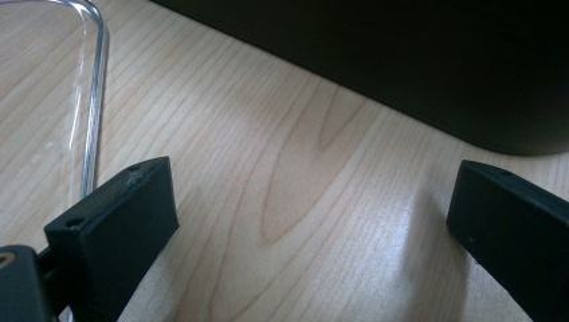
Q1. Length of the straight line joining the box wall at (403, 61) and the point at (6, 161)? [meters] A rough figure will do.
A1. 0.14

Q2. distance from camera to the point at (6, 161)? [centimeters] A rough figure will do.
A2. 10

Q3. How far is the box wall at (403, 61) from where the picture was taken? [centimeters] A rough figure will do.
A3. 9

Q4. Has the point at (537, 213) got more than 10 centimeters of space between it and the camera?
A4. no

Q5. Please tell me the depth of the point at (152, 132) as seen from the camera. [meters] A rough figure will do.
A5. 0.11

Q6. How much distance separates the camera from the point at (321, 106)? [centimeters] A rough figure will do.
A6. 12

